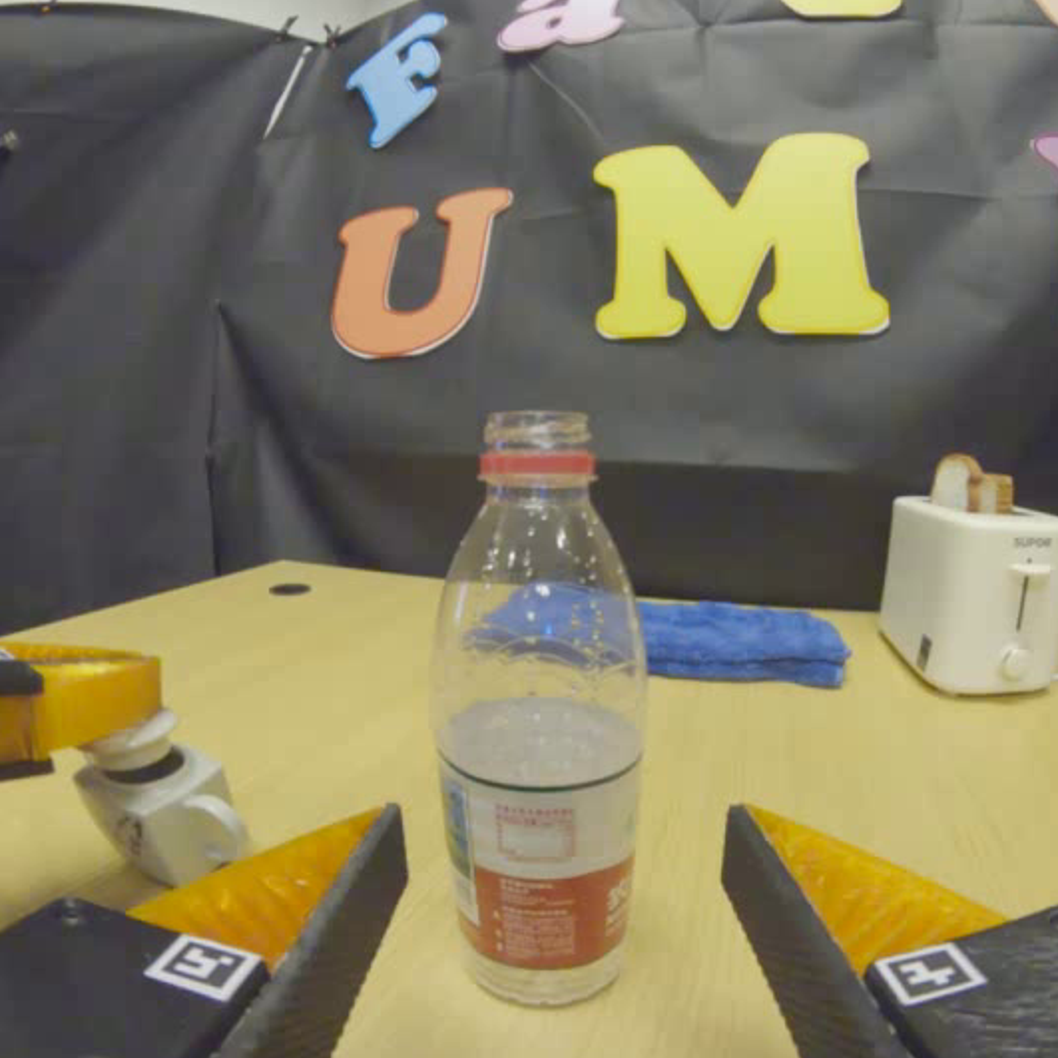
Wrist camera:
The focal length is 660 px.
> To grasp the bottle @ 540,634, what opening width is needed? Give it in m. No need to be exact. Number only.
0.06
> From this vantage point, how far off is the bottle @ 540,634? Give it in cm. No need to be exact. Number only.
16
